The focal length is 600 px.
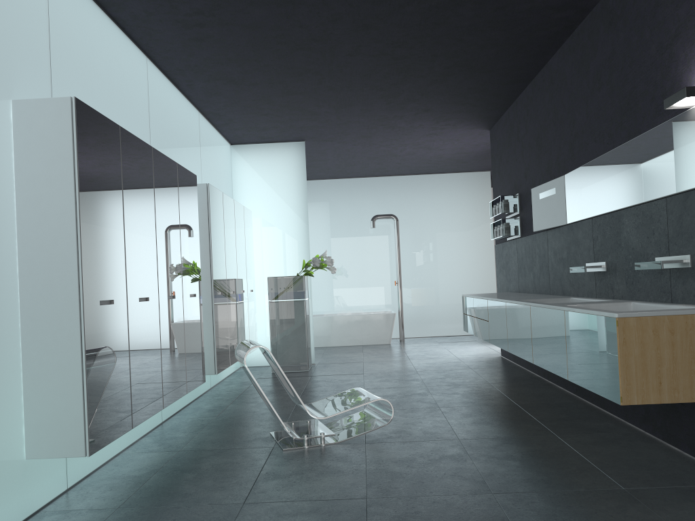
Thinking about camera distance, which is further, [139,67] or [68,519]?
[139,67]

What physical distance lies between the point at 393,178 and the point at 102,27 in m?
9.38

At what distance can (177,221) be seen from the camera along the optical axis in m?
5.68

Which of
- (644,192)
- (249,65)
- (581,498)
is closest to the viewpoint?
(581,498)

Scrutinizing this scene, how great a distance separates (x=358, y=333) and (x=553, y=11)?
27.0 ft

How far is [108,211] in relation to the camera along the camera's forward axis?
413cm

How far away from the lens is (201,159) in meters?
8.26

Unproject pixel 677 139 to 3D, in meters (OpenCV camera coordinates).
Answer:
(2.29, -0.93, 4.18)

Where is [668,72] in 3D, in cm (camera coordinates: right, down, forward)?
(231, -145, 432)

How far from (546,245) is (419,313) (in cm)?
681

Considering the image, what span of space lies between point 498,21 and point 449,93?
2.18 metres

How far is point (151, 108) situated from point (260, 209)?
400 centimetres

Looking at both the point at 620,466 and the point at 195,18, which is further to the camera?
the point at 195,18

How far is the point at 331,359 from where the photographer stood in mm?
10694

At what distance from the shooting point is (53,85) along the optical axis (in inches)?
168

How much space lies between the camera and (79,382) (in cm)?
368

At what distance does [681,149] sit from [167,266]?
414 cm

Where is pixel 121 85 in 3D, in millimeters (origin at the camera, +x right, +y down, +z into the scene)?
(-2066, -1727, 5510)

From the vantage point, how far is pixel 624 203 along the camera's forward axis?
506 centimetres

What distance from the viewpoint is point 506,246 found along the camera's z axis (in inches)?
364

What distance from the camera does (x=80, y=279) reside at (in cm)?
369

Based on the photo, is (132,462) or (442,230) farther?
(442,230)

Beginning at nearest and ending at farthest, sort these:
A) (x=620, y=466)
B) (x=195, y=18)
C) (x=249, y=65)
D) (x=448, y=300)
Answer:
(x=620, y=466)
(x=195, y=18)
(x=249, y=65)
(x=448, y=300)
